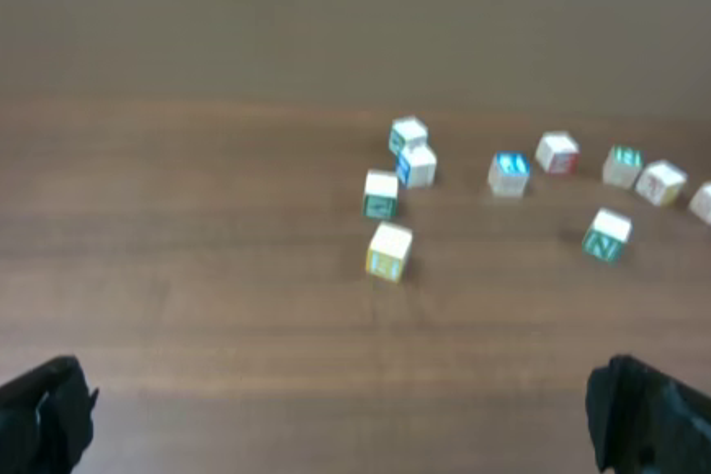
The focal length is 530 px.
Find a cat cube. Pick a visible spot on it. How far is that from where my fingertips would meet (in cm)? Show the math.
Where the fingertips would meet: pixel (342, 385), depth ≈ 9.5 cm
Cat cube: pixel (391, 239), depth ≈ 44.3 cm
Forward = object depth - fingertip depth = 44.3 - 9.5 = 34.8 cm
Right of the fingertips ≈ 3.7 cm
Down from the fingertips ≈ 0.1 cm
Straight-line distance = √(forward² + right² + down²) = √(34.8² + 3.7² + 0.1²) = 35.0 cm
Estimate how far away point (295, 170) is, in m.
0.55
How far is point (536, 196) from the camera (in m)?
0.55
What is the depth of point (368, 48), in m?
0.61
